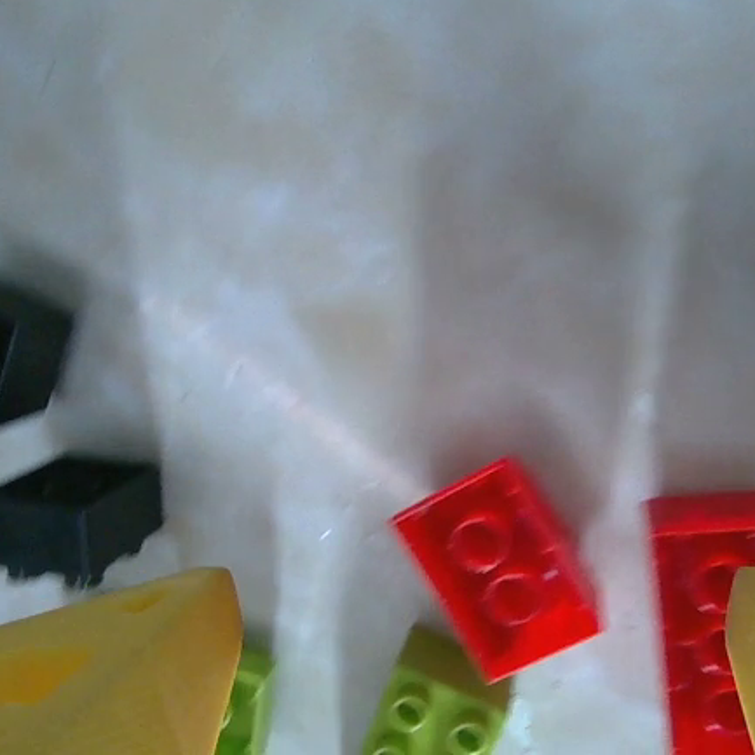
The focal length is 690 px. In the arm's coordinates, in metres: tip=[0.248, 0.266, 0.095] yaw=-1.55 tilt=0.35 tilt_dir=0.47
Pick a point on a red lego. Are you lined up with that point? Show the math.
Red lego: pixel (487, 537)
Spot straight below the gripper: (534, 434)
Gap right in the picture ~ -0.009 m
Gap up in the picture ~ -0.021 m
Picture right, in the arm's axes = (cos(yaw), sin(yaw)) = (cos(-1.55), sin(-1.55)) = (0.021, -1.000)
Picture up, in the arm's axes = (-sin(yaw), cos(yaw)) = (1.000, 0.021)
Move = gap right * picture right + gap up * picture up = -0.009 * (0.021, -1.000) + (-0.021) * (1.000, 0.021) = (-0.021, 0.009) m
Goal = tip + move = (0.248, 0.266) + (-0.021, 0.009) = (0.227, 0.275) m
Length of the move = sqrt((-0.021)**2 + 0.009**2) = 0.023 m
Lined up (within 0.02 m)? 0.023 >= 0.02, so no
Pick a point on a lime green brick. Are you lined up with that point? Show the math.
Lime green brick: pixel (436, 710)
Spot straight below the gripper: (534, 434)
Gap right in the picture ~ -0.022 m
Gap up in the picture ~ -0.069 m
Picture right, in the arm's axes = (cos(yaw), sin(yaw)) = (cos(-1.55), sin(-1.55)) = (0.021, -1.000)
Picture up, in the arm's axes = (-sin(yaw), cos(yaw)) = (1.000, 0.021)
Move = gap right * picture right + gap up * picture up = -0.022 * (0.021, -1.000) + (-0.069) * (1.000, 0.021) = (-0.069, 0.021) m
Goal = tip + move = (0.248, 0.266) + (-0.069, 0.021) = (0.179, 0.287) m
Length of the move = sqrt((-0.069)**2 + 0.021**2) = 0.072 m
Lined up (within 0.02 m)? 0.072 >= 0.02, so no
